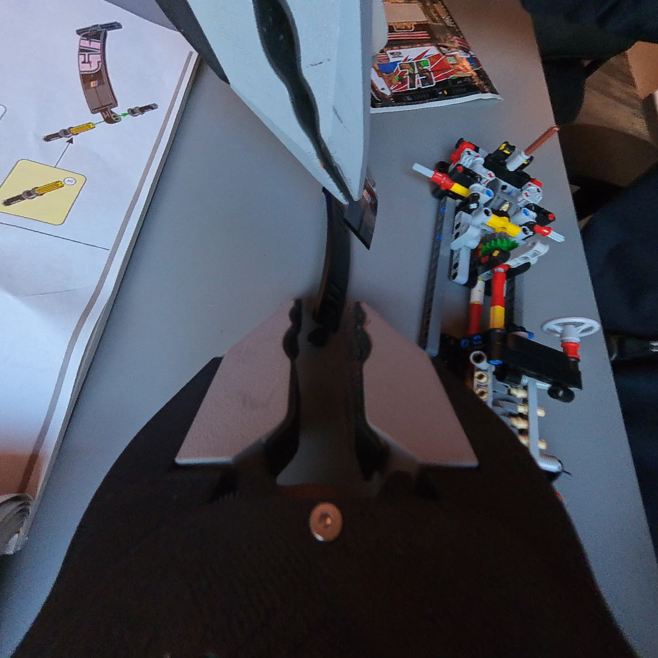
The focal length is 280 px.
Query: I'd like to know how much farther the printed colour leaflet at [427, 78] is than the point at [5, 13] from where the camera is. (Unit: m) No need to be exact. Format: JSON
Result: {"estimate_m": 0.10}
Query: Which has the lower depth value, the open instruction booklet at [71, 160] or the partly built brick model at [498, 249]? Format: JSON
Result: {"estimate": "open instruction booklet"}
Query: Which of the small white steering wheel at [571, 323] and the point at [620, 65] is at the greater distance from the camera? Format: JSON
Result: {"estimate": "point at [620, 65]"}
Query: The grey table at [213, 249] is how far from the camera? (Unit: m) No need to be exact. Format: JSON
Result: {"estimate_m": 0.15}
Query: Depth to the point at [271, 40], please. (Unit: m) No need to be exact. Format: JSON
Result: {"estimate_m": 0.10}
Query: Which one's nearer, the point at [600, 333] or the point at [465, 272]? Format: JSON
Result: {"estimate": "point at [465, 272]"}
